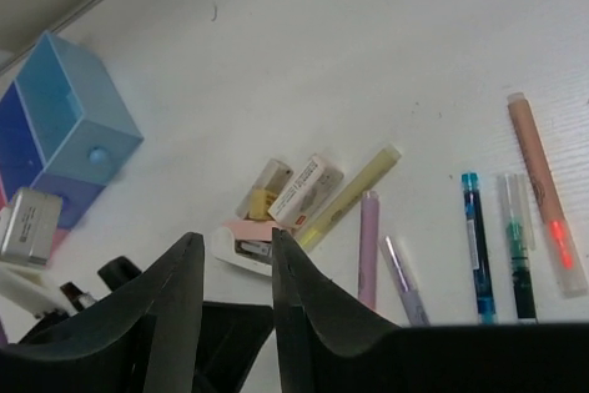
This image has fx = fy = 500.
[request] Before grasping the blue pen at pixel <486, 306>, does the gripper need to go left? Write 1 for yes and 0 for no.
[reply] 0
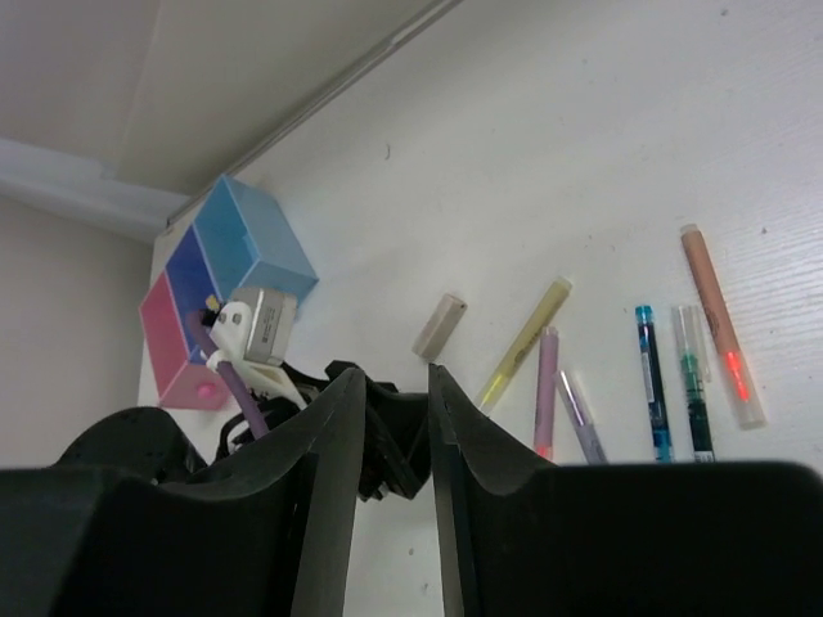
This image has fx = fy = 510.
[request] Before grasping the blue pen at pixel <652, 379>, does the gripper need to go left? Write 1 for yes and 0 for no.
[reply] 0
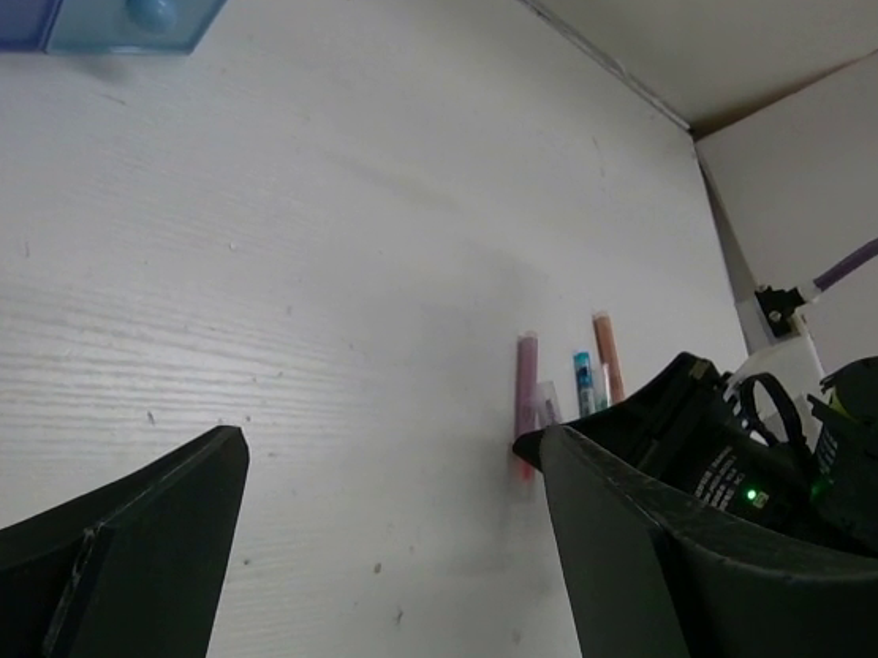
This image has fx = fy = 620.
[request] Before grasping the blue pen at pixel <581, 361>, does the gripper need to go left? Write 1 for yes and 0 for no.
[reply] 0
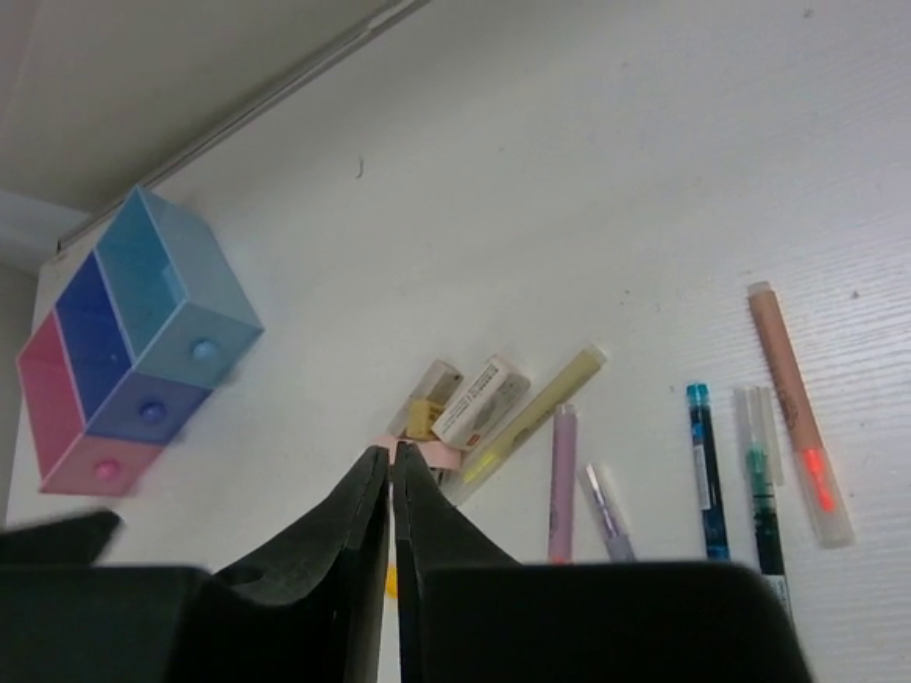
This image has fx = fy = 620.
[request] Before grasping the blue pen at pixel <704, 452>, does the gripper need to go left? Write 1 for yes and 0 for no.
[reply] 0
